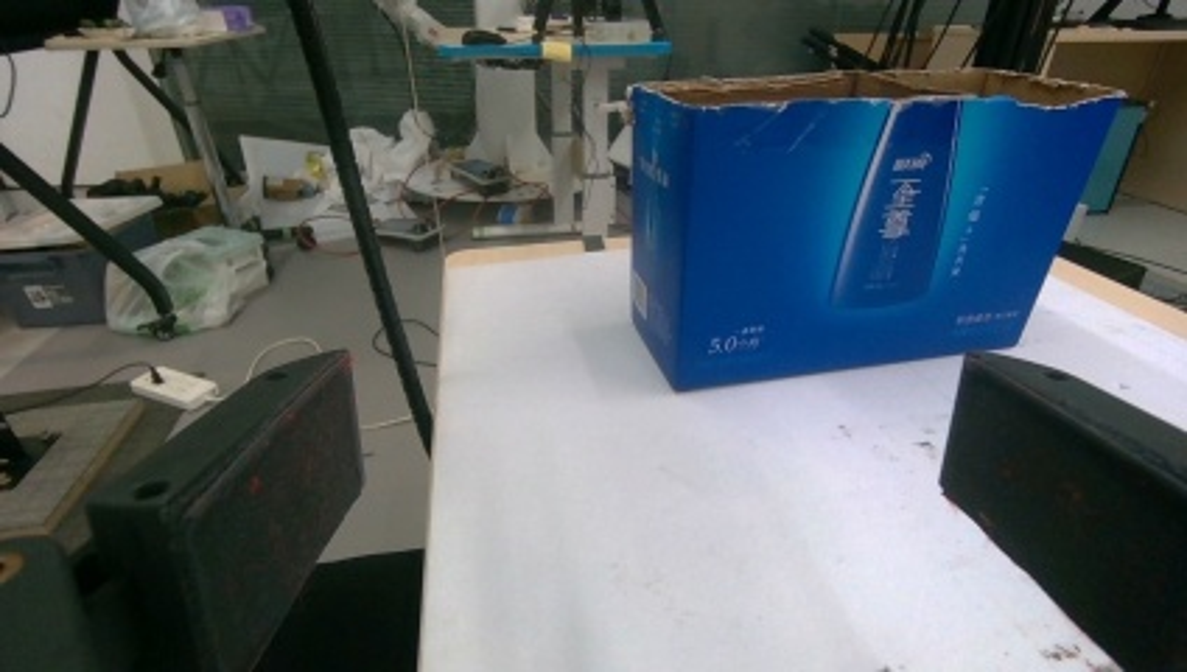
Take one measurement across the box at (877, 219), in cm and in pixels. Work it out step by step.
True size ≈ 20.3 cm
Endpoints: (869, 74), (885, 362)
Apparent size = √((885 − 869)² + (362 − 74)²) = 288 px
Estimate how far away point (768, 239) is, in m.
0.345
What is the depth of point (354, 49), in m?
3.085
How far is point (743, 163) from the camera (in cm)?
31.9
